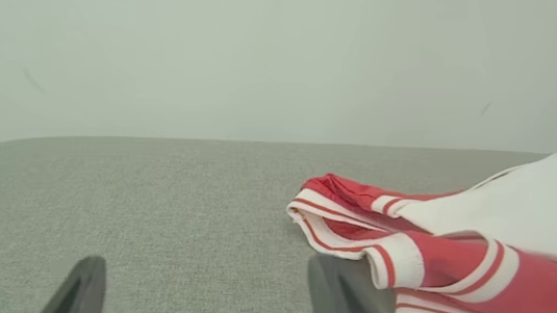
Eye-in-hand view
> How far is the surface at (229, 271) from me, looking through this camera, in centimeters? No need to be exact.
30 cm
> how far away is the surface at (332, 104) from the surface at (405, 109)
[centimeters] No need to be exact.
9 cm
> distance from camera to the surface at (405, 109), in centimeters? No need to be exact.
70 cm
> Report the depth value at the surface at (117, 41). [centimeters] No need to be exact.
66 cm
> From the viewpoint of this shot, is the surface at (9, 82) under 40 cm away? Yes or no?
No
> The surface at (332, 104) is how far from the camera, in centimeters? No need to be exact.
70 cm
